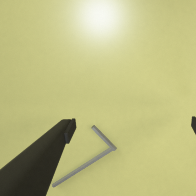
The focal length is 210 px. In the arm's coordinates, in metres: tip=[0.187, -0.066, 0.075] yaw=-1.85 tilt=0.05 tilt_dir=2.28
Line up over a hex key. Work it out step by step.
Hex key: pixel (92, 160)
Going straight down, the gripper lands at: (133, 106)
Error right in the image ≈ -0.031 m
Error up in the image ≈ -0.042 m
Image right, in the arm's axes = (cos(yaw), sin(yaw)) = (cos(-1.85), sin(-1.85)) = (-0.276, -0.961)
Image up, in the arm's axes = (-sin(yaw), cos(yaw)) = (0.961, -0.276)
Move = error right × image right + error up × image up = -0.031 × (-0.276, -0.961) + (-0.042) × (0.961, -0.276) = (-0.032, 0.041) m
New position = tip + move = (0.187, -0.066) + (-0.032, 0.041) = (0.155, -0.025) m
Distance to move = √((-0.032)² + 0.041²) = 0.052 m
Lined up to begin with (within 0.02 m)? 0.052 ≥ 0.02, so no
